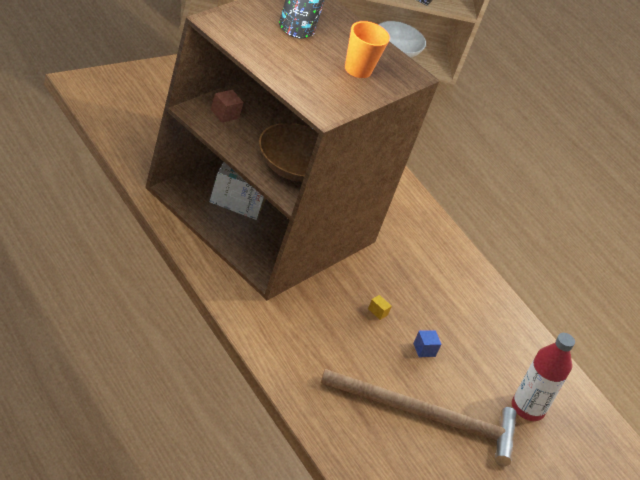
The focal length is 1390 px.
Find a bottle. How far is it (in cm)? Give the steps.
Location: (544, 379)
Edges: (530, 367), (562, 385)
Span in the image = sqrt((562 - 530)**2 + (385 - 367)**2) = 37 px
Real span ~ 6.1 cm
Distance from the camera = focal length * real span / span in the image = 1390 * 6.1 / 37 = 229.2 cm
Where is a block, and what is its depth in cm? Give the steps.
Location: (427, 343)
Edges: (413, 343), (440, 343)
Span in the image = 440 - 413 = 27 px
Real span ~ 4.9 cm
Distance from the camera = focal length * real span / span in the image = 1390 * 4.9 / 27 = 252.3 cm
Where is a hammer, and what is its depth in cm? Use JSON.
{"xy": [433, 412], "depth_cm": 231.6}
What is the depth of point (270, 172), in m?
2.379
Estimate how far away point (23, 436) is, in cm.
304.8
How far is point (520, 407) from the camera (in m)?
2.385
